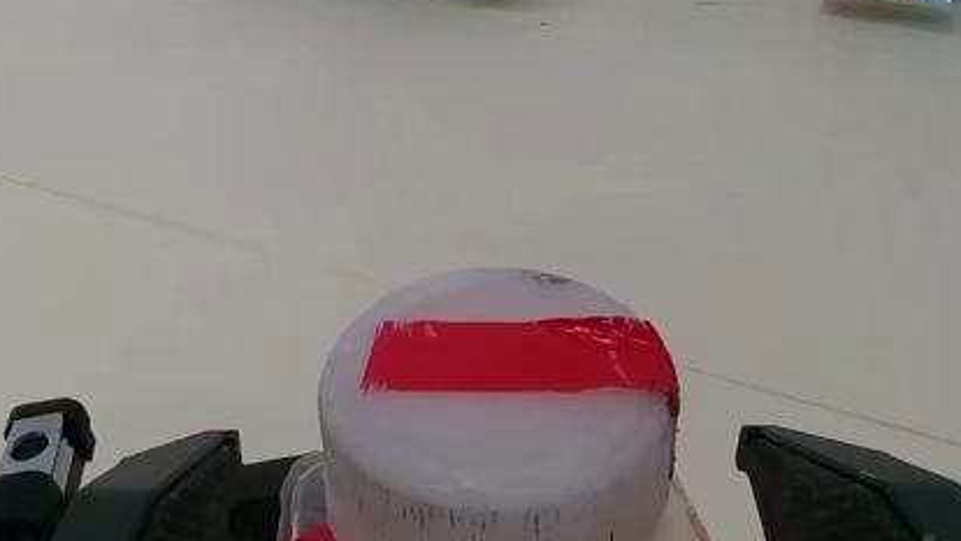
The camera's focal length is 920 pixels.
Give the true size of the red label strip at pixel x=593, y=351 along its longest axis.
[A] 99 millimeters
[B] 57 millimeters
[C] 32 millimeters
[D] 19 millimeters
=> C
